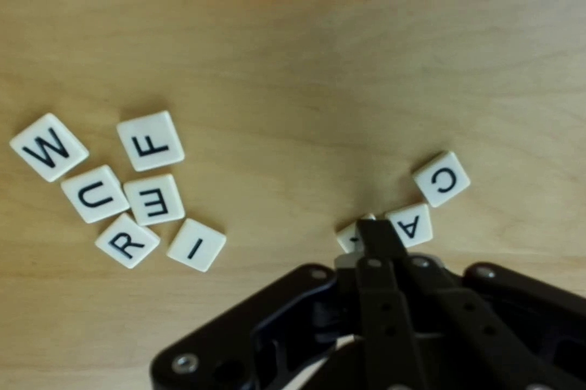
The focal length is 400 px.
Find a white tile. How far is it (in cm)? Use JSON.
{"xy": [45, 144], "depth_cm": 14.0}
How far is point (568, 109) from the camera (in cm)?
16.2
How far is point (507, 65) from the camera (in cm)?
15.1
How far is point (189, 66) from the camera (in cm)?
13.8
